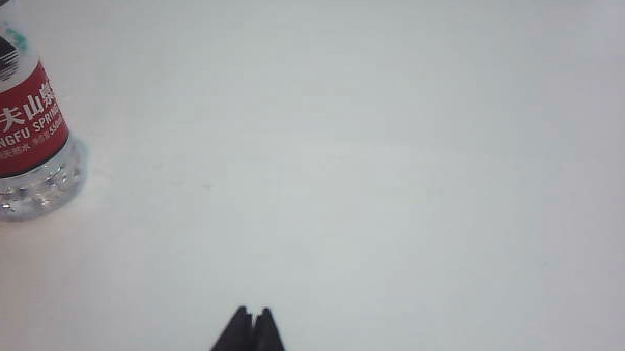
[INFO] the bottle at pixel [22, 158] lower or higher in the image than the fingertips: higher
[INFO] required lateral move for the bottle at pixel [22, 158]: left
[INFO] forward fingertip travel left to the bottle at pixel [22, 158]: 0.159 m
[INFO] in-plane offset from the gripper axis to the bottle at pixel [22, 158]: left by 0.151 m, then down by 0.065 m
